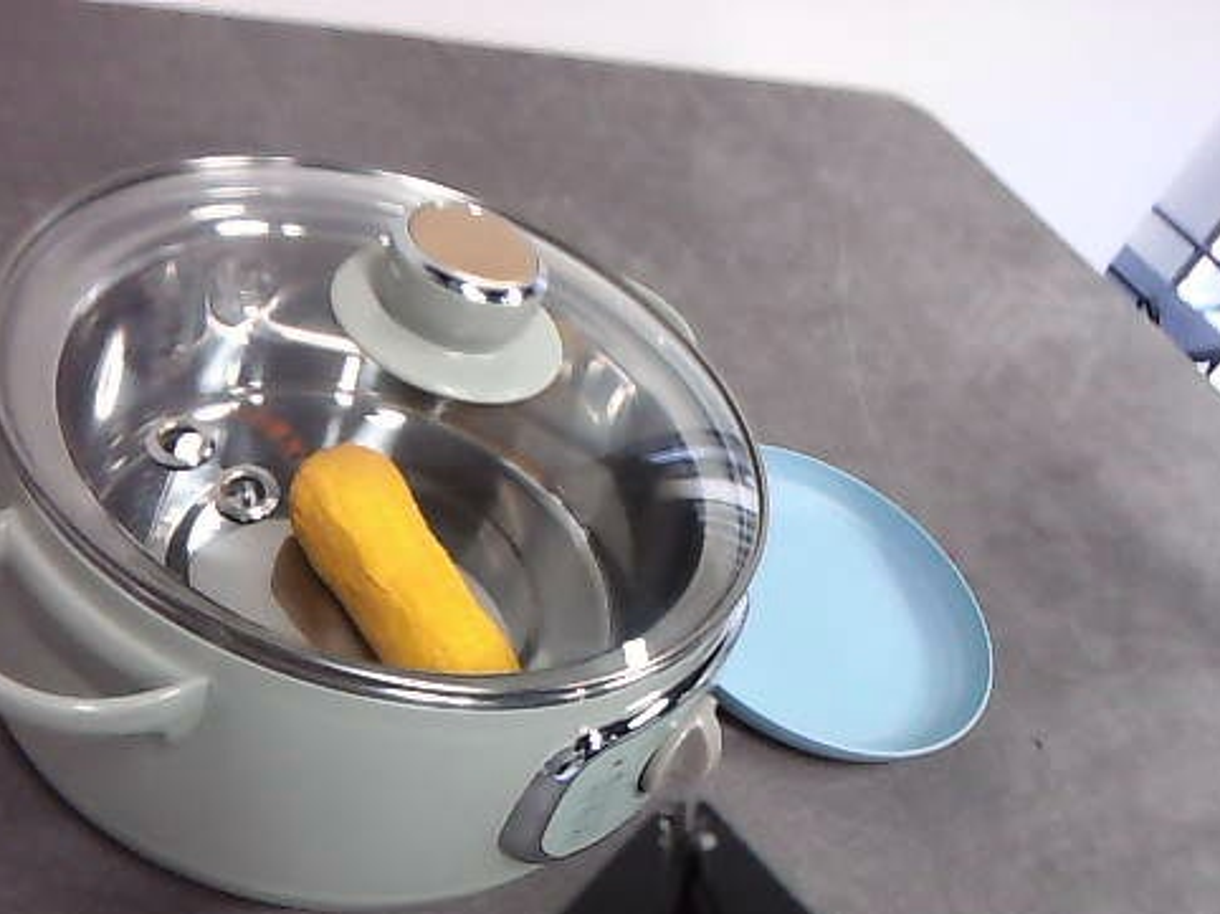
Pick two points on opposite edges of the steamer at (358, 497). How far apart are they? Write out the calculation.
True span ~ 26.9 cm
Opposite edges: (267, 903), (430, 179)
Apparent span = sqrt((430 - 267)**2 + (903 - 179)**2) = 742 px
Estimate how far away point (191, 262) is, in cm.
38.5
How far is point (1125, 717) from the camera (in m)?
0.634
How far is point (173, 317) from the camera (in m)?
0.386
